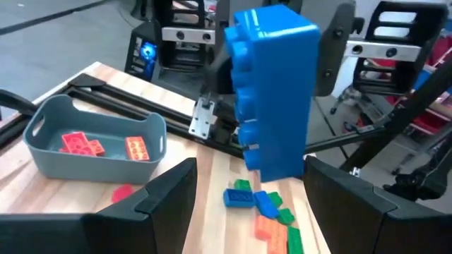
For someone standing across from the camera and looking straight back at it, is the green block near column 242, row 184 to the right or left of the orange block near column 135, row 145? Return JSON. Answer: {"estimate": "left"}
To tow the orange block near column 135, row 145 further from the centre of the photo, which side of it should the rope be tied to, left or right? Return JSON. Answer: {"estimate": "left"}
To put the grey bin near column 111, row 168 dead centre, is aiming the camera a bit more to the left the correct fix? Return JSON. Answer: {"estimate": "yes"}
The grey bin near column 111, row 168 should sit in the middle of the final image. Adding canvas is not allowed, only trimming: which side, right or left? Return JSON. Answer: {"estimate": "right"}
